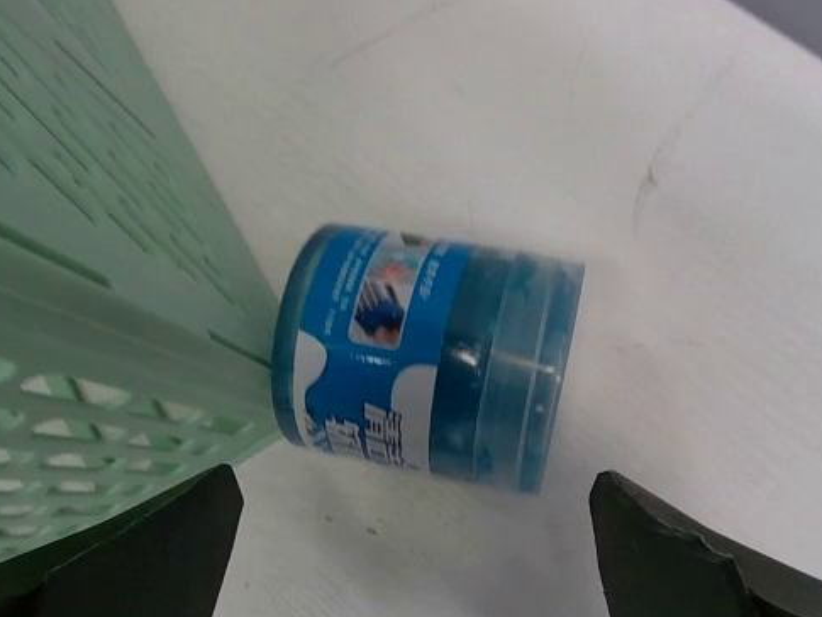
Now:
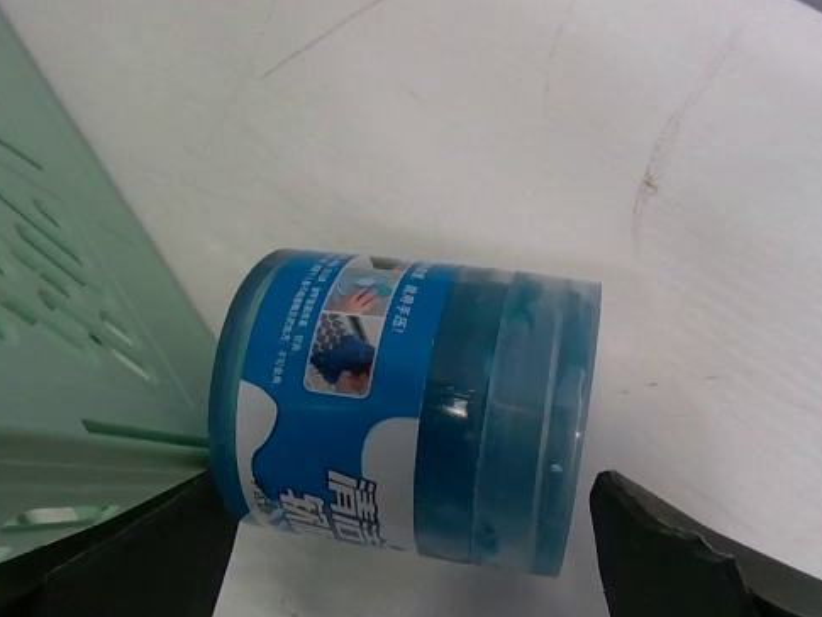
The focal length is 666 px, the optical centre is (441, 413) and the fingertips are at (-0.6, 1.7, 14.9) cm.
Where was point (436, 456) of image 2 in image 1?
[448, 396]
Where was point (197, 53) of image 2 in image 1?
[273, 46]
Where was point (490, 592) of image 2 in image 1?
[487, 505]
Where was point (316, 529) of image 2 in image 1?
[350, 450]
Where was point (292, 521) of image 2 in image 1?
[332, 442]
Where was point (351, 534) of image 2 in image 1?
[379, 455]
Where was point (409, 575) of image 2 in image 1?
[423, 488]
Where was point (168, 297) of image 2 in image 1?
[240, 252]
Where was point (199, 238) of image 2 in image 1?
[266, 202]
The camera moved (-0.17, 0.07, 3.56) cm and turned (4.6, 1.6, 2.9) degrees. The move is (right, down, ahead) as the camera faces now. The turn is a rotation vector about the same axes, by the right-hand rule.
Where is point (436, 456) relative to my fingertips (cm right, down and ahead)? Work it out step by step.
Match in image 1: (448, 396)
Lens distortion: small
With the camera's turn undone = (448, 396) rotated by (-4.6, -1.6, -2.9) degrees = (430, 450)
Disparity in x = 430 - 436 = -6 px, too small to triangulate
Depth: about 11.5 cm
Right of the camera = (x - centre x) * depth / focal length = (436 - 441) * 11.5 / 666 = -0.1 cm
Down from the camera = (y - centre y) * depth / focal length = (456 - 413) * 11.5 / 666 = 0.7 cm
From the fingertips = (right, down, depth) - fingertips = (-0.1, 0.7, 11.5) - (-0.6, 1.7, 14.9) = (0.5, -1.0, -3.4) cm
Between the fingers? no
